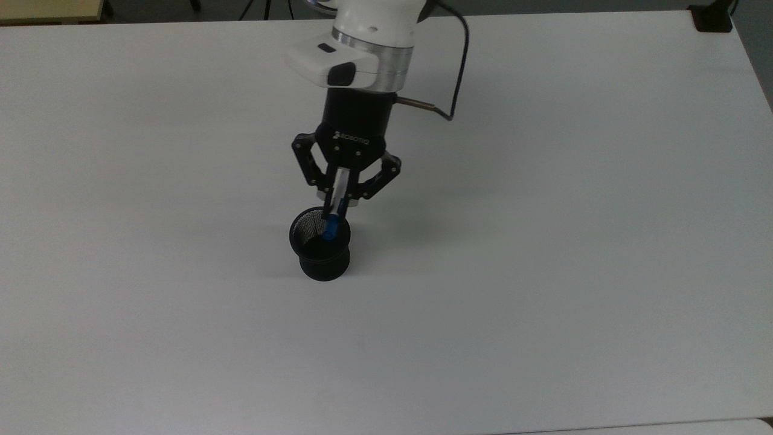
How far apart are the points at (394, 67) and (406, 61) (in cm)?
1.7
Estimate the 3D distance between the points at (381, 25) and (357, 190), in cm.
19.9
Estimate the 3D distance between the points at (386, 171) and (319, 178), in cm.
8.2
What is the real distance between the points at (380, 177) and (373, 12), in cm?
18.8
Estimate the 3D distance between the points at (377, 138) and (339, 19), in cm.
13.5
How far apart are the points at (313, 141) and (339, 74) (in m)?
0.120
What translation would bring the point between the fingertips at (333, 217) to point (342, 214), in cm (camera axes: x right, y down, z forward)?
1.3, -0.4, -1.5
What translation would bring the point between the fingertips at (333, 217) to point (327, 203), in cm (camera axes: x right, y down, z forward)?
-0.5, -1.8, -2.2
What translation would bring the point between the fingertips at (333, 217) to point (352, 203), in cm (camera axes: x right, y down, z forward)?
2.5, -1.8, -2.0
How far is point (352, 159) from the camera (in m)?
0.615
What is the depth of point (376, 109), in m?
0.574
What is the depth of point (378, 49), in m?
0.530
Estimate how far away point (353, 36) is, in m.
0.529
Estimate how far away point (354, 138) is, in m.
0.610
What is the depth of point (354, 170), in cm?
62.3
